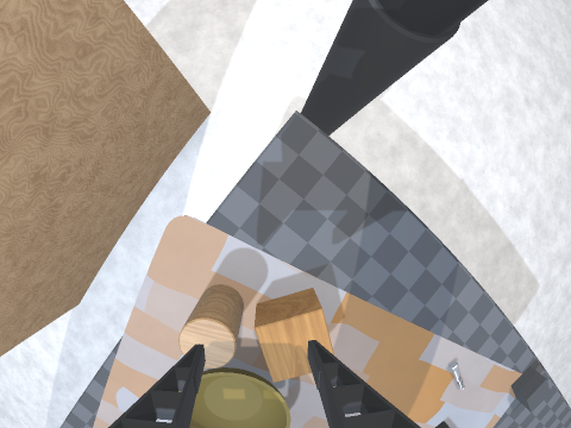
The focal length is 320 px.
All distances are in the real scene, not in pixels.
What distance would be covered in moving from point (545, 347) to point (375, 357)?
4.386ft

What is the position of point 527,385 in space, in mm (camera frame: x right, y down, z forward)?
(275, 181, 246)

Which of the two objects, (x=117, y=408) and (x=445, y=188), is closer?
(x=117, y=408)

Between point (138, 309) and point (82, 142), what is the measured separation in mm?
281

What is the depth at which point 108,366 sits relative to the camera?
0.771ft

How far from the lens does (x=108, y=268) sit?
0.83 metres

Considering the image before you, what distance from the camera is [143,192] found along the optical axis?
30.00 inches

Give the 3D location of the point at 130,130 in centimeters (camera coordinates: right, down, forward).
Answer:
(-26.0, -14.6, 48.2)

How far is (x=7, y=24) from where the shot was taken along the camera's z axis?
0.15 m

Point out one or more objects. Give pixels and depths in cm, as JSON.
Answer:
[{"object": "bowl", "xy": [237, 414], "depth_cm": 24.1}, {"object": "bolt", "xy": [456, 373], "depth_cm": 24.7}, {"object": "cylinder", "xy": [214, 325], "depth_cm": 16.8}, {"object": "block", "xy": [290, 332], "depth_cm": 19.4}, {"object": "cube", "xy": [531, 389], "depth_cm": 23.8}]

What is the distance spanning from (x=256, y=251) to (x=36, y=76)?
0.27 m

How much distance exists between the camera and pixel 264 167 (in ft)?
0.75

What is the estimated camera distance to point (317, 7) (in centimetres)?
80.5

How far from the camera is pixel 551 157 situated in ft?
2.92

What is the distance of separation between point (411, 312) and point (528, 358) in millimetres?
191

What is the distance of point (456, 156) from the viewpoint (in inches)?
34.07
